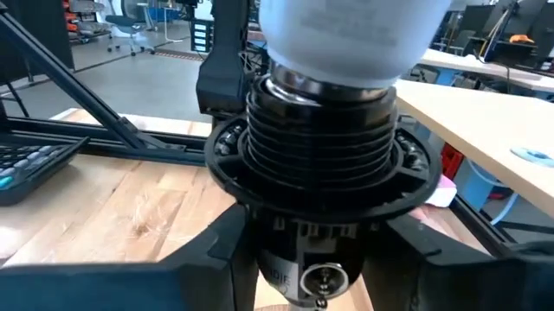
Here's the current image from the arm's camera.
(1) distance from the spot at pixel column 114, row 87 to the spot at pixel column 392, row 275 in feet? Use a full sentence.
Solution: From the spot at pixel column 114, row 87 to the spot at pixel column 392, row 275 it is 10.6 feet.
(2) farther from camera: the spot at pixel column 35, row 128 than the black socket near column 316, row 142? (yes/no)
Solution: Yes.
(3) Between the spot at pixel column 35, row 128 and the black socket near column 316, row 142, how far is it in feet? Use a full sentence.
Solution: The distance separating the black socket near column 316, row 142 and the spot at pixel column 35, row 128 is roughly 1.9 feet.
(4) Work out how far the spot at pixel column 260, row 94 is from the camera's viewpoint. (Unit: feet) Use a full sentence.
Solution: The spot at pixel column 260, row 94 appears at a camera distance of 0.2 feet.
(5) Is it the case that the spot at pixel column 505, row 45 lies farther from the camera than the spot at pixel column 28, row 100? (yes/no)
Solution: Yes.
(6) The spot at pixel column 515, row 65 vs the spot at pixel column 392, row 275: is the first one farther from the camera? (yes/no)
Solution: Yes.
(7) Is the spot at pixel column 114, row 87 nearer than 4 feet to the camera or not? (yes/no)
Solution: No.
